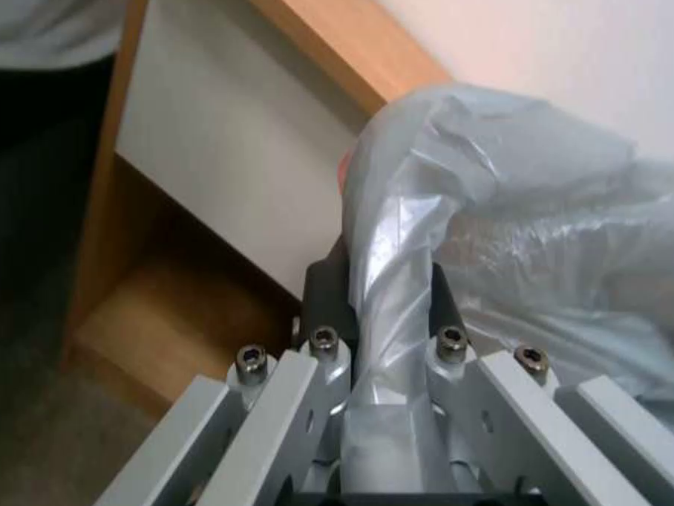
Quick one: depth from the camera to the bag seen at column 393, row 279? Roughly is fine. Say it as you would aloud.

Eleven centimetres

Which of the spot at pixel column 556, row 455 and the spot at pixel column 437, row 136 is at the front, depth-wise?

The spot at pixel column 556, row 455

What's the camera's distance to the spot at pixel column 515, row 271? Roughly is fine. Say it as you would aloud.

Fifteen centimetres

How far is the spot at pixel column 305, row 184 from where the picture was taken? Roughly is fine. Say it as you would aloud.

Twenty-nine centimetres

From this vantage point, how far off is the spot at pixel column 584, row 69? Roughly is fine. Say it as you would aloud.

Fifty-two centimetres

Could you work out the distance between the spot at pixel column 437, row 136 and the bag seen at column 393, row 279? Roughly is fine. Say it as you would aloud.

Four centimetres

